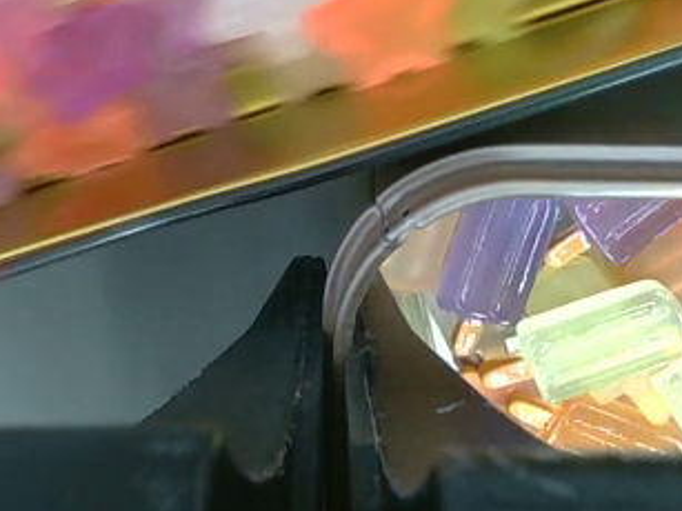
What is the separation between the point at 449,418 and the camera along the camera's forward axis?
0.083m

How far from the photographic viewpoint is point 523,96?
11.3cm

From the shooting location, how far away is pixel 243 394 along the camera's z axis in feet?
0.294

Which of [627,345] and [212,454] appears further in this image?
[627,345]

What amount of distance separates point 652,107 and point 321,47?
0.050m

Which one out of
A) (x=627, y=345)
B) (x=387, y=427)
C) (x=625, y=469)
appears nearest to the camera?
(x=625, y=469)

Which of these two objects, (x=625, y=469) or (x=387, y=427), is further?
(x=387, y=427)

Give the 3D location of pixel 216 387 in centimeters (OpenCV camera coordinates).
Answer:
(-1.3, 1.3, 9.1)

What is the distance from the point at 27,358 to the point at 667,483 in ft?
0.511

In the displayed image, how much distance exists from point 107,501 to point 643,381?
0.137m

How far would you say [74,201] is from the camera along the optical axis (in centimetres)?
13.2

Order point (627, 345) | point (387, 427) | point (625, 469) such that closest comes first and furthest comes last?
1. point (625, 469)
2. point (387, 427)
3. point (627, 345)

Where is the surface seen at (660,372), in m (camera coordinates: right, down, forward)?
(0.056, 0.020, 0.154)

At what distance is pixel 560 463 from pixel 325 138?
92mm

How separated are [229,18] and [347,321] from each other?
2.01 inches

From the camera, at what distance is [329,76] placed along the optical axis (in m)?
0.134

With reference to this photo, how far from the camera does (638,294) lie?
14.9 centimetres

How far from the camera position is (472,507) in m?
0.033

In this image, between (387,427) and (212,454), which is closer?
(212,454)

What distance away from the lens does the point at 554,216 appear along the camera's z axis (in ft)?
0.472

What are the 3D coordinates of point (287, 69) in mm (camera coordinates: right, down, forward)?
(-8, -29, 134)

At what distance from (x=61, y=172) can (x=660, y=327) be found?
0.341 feet

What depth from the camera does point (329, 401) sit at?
0.321 ft
